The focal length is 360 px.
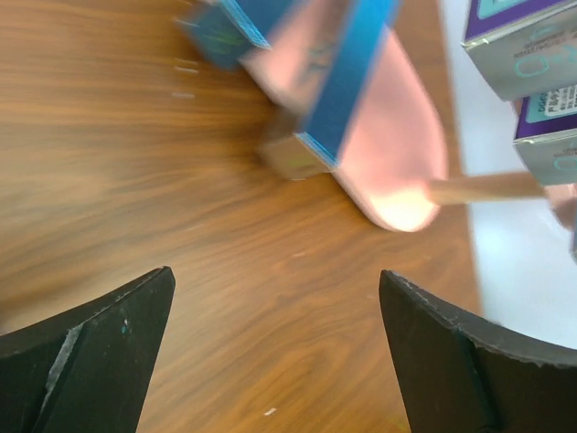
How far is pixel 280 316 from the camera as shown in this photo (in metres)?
0.315

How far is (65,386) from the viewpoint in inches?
3.06

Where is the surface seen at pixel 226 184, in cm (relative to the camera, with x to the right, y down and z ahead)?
(-4.9, -2.5, 28.4)

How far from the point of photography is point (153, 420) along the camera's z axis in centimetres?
24.1

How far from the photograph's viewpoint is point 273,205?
31.4cm

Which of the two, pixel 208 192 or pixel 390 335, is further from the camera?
pixel 208 192

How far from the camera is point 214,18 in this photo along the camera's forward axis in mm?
211

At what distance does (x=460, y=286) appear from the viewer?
21.45 inches

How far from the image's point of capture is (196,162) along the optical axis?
26.8 centimetres

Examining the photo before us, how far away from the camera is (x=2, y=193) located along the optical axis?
194 millimetres

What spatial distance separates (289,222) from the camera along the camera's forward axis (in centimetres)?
32.4

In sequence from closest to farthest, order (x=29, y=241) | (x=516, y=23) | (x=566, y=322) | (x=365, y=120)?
1. (x=516, y=23)
2. (x=29, y=241)
3. (x=365, y=120)
4. (x=566, y=322)

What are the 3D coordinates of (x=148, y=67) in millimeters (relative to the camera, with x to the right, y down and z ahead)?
(-97, -103, 247)

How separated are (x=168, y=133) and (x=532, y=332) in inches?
26.21

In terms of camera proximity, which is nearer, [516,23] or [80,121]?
[516,23]

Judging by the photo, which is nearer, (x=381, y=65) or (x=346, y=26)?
(x=346, y=26)

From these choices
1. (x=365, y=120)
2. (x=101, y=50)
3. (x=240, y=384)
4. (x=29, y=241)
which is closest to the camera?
(x=29, y=241)

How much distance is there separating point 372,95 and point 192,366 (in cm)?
30.1

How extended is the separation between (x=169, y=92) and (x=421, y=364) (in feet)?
0.780

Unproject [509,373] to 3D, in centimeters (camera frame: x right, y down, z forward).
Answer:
(3.9, 2.8, 6.1)

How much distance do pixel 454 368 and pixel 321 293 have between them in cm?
27.1

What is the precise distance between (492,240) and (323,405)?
1.403ft

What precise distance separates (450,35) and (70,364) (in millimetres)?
654
